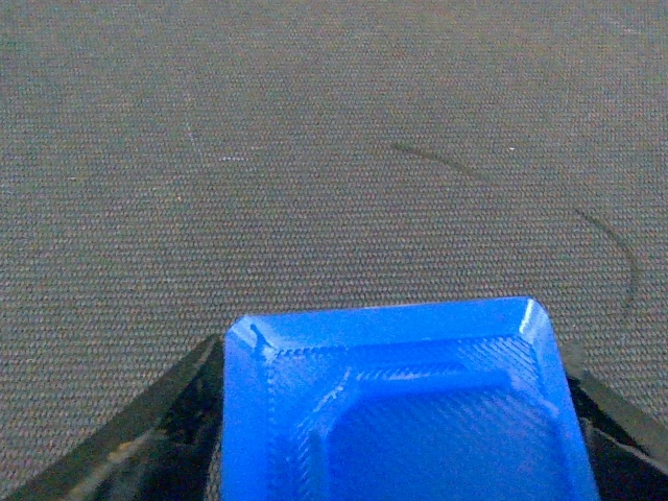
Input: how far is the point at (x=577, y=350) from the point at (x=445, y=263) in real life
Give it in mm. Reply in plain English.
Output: It's about 44 mm.
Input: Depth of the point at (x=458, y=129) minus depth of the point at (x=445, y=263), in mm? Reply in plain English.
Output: My estimate is 26 mm.
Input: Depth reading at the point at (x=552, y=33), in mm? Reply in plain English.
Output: Depth: 186 mm.
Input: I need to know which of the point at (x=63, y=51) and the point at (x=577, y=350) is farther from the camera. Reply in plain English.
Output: The point at (x=63, y=51) is further away.
